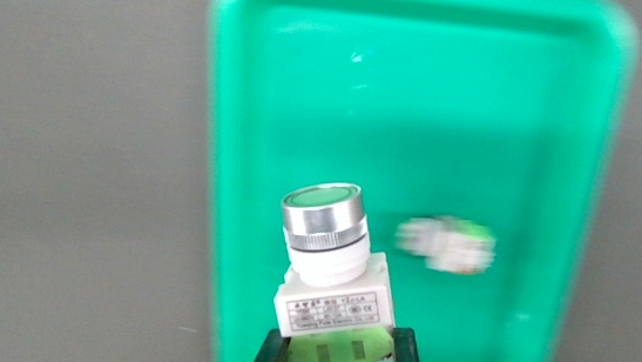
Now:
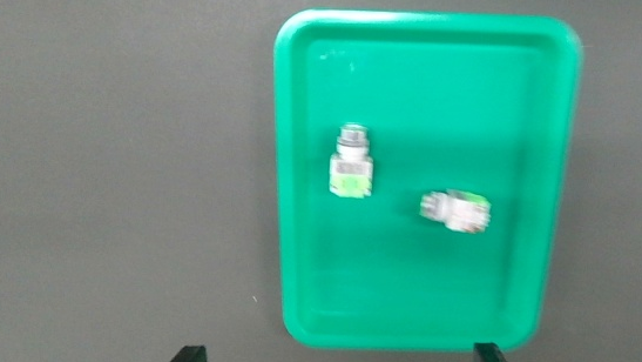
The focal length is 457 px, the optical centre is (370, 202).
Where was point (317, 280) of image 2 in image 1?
[267, 313]
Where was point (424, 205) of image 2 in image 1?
[404, 235]
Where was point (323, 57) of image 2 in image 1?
[285, 29]
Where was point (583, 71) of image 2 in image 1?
[632, 75]
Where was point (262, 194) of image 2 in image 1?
[200, 203]
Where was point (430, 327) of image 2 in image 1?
out of view
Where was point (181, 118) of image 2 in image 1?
[96, 96]
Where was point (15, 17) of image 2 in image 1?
out of view
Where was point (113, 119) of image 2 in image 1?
[6, 90]
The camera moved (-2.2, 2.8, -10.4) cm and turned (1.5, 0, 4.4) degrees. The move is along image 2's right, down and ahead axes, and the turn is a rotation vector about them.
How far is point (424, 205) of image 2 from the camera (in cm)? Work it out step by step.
In image 1: (404, 235)
Lens distortion: small
With the camera's turn undone = (404, 235) rotated by (-1.5, 0, -4.4) degrees = (407, 244)
Parallax in y = 244 - 205 = 39 px
Pixels from centre = 244 - 202 = 42 px
Depth = (focal length * move down - pixels from centre * move ahead) / parallax = (457 * 2.8 - 42 * (-10.4)) / 39 = (1279.6 - (-436.8)) / 39 = 1716.4 / 39 = 44.0 cm
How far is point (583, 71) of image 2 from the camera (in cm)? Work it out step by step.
In image 1: (632, 75)
Lens distortion: small
With the camera's turn undone = (632, 75) rotated by (-1.5, 0, -4.4) degrees = (620, 68)
Parallax in x = 620 - 583 = 37 px
Pixels from centre = 620 - 370 = 250 px
Depth = (focal length * move right - pixels from centre * move ahead) / parallax = (457 * (-2.2) - 250 * (-10.4)) / 37 = (-1005.4 - (-2600)) / 37 = 1594.6 / 37 = 43.1 cm
